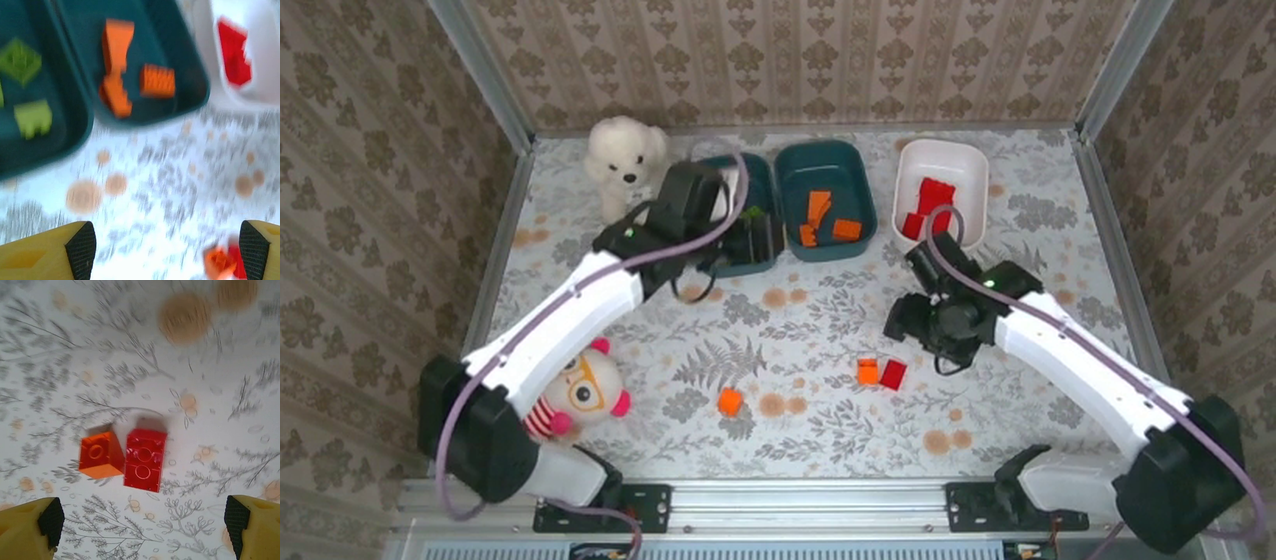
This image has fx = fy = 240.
Input: Is the gripper to the left of the white tub at <257, 96> in the image?
A: No
B: Yes
Output: B
Input: How far away along the pointing direction is the white tub at <257, 96> from the gripper fingertips?
A: 18 centimetres
B: 8 centimetres
C: 38 centimetres
D: 83 centimetres
Output: C
